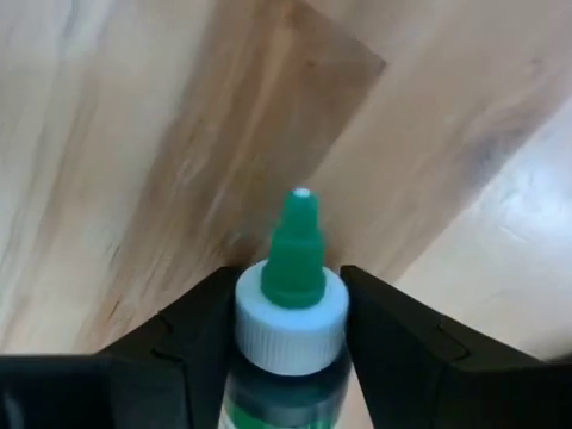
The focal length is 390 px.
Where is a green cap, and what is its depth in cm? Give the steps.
Pixel: (293, 272)
Endpoints: (293, 191), (293, 308)
Apparent span = 308 - 191 = 117 px
Real span ~ 2.6 cm
Distance from the camera = focal length * real span / apparent span = 390 * 2.6 / 117 = 8.7 cm
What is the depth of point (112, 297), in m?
0.111
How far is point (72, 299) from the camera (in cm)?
11.0
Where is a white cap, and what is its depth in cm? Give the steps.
Pixel: (291, 339)
Endpoints: (236, 313), (343, 326)
Apparent span = sqrt((343 - 236)**2 + (326 - 313)**2) = 108 px
Real span ~ 2.4 cm
Distance from the camera = focal length * real span / apparent span = 390 * 2.4 / 108 = 8.7 cm
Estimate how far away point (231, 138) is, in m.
0.090
